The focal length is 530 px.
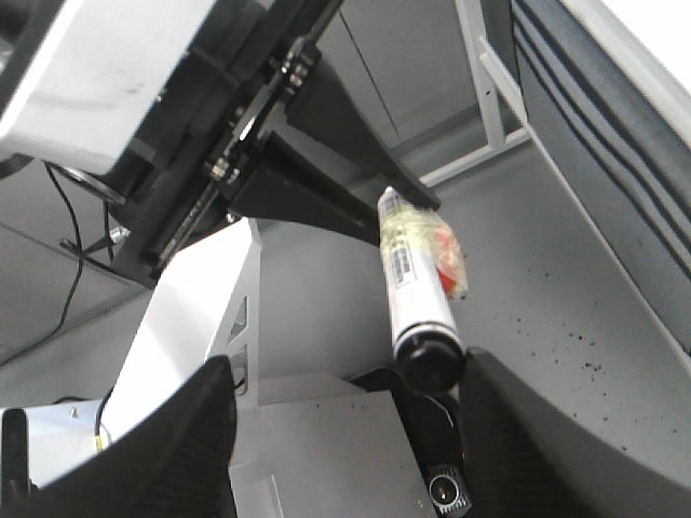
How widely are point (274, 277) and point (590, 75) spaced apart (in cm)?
102.9

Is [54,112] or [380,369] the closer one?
[54,112]

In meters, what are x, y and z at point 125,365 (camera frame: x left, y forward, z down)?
(0.248, 0.589, 0.130)

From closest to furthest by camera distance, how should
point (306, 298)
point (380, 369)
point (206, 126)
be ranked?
1. point (206, 126)
2. point (380, 369)
3. point (306, 298)

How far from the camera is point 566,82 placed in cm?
53.8

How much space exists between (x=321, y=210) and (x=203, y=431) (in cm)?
11.3

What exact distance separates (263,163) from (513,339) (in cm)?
100.1

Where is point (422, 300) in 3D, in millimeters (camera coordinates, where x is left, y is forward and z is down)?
(-18, 128, 13)

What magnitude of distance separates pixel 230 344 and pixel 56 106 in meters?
0.502

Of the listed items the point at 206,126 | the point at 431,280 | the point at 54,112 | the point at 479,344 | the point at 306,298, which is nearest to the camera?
the point at 54,112

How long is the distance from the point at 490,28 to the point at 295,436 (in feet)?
2.133

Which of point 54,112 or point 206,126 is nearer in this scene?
point 54,112

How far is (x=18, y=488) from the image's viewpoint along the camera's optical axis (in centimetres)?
22.1

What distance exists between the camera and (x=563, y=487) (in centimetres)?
6.9

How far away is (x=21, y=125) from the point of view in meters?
0.099

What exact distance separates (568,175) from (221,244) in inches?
18.28

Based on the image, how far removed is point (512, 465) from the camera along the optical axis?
0.286ft

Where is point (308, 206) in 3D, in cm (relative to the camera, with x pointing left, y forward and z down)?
(1.5, 19.3, -1.5)

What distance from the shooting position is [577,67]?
50.2 centimetres

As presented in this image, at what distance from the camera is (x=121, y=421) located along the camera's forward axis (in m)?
0.592

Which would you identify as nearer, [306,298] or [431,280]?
[431,280]

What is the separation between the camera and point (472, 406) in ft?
0.348

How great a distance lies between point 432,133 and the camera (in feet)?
4.234
